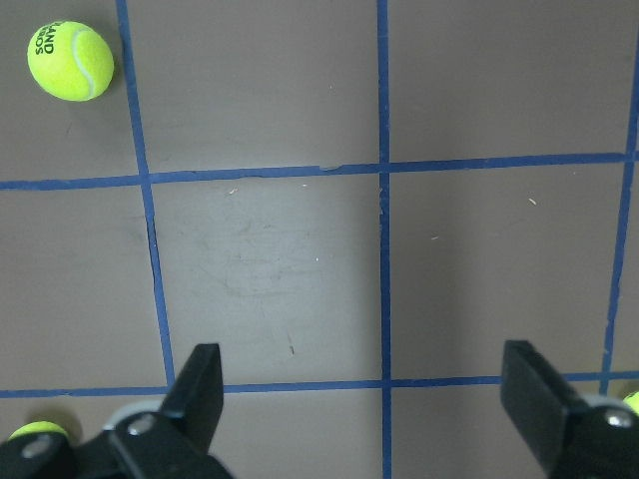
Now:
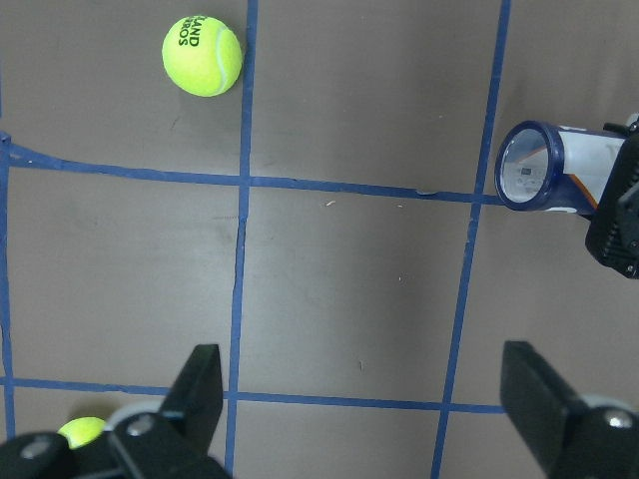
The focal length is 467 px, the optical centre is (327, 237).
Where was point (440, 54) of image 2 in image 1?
[319, 22]
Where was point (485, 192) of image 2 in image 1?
[391, 160]
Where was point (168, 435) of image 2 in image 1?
on the gripper
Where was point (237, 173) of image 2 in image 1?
[136, 172]
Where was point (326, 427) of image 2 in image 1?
[270, 414]
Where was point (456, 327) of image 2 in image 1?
[384, 303]
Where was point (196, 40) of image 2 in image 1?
[50, 47]
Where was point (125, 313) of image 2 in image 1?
[56, 321]
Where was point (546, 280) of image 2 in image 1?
[472, 245]
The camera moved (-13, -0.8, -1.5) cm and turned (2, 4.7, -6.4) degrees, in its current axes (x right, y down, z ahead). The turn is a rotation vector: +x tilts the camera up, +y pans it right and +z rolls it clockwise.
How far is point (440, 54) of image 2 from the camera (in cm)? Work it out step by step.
Match in image 1: (319, 22)
Lens distortion: small
With the camera's turn undone = (319, 22) rotated by (-2, -4.7, 6.4) degrees = (304, 39)
Shift in x = 304 - 440 = -136 px
Pixels from centre = 304 - 327 = -23 px
Depth = (focal length * move right - pixels from centre * move ahead) / shift = (467 * (-13) - (-23) * (-1.5)) / (-136) = (-6071 - 34.5) / (-136) = -6105.5 / (-136) = 44.9 cm
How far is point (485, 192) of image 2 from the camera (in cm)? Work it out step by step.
Match in image 1: (391, 160)
Lens distortion: small
With the camera's turn undone = (391, 160) rotated by (-2, -4.7, 6.4) degrees = (359, 183)
Shift in x = 359 - 485 = -126 px
Pixels from centre = 359 - 327 = 32 px
Depth = (focal length * move right - pixels from centre * move ahead) / shift = (467 * (-13) - 32 * (-1.5)) / (-126) = (-6071 - (-48)) / (-126) = -6023 / (-126) = 47.8 cm
